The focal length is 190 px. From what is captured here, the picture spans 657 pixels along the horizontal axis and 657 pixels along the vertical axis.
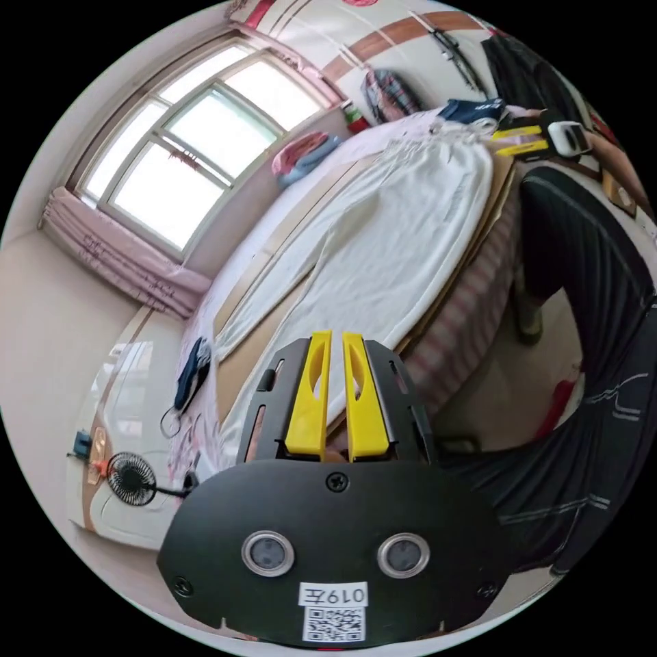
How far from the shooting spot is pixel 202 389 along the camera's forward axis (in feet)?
2.552

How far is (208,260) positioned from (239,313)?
66.17 inches

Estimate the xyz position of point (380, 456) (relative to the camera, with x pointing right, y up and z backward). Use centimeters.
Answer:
(1.8, -4.5, -6.1)

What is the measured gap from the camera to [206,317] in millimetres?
1327

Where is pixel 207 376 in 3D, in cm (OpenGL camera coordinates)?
(-58.6, -20.5, -79.7)

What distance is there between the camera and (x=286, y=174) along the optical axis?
1571mm

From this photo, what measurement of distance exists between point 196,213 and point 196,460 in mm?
2537

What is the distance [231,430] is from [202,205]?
8.465 ft

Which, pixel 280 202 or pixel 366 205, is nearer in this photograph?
pixel 366 205

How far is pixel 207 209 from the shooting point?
1765 millimetres

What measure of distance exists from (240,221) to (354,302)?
2.255 m

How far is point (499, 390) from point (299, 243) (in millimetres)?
984

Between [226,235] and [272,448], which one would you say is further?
[226,235]

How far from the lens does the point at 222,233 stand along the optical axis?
72.32 inches

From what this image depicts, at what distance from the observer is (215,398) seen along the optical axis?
0.605 m

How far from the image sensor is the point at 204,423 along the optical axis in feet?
2.033

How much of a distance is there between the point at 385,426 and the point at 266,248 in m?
1.056

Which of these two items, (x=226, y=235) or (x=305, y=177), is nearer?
(x=305, y=177)

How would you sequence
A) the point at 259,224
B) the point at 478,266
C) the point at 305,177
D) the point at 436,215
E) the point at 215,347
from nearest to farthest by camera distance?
the point at 478,266 → the point at 436,215 → the point at 215,347 → the point at 305,177 → the point at 259,224

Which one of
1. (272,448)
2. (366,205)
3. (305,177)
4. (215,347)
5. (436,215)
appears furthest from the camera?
(305,177)

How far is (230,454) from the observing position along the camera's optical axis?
374mm

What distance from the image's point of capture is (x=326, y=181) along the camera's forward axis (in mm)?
855

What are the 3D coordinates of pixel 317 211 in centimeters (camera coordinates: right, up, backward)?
(-5.1, 48.3, -67.8)
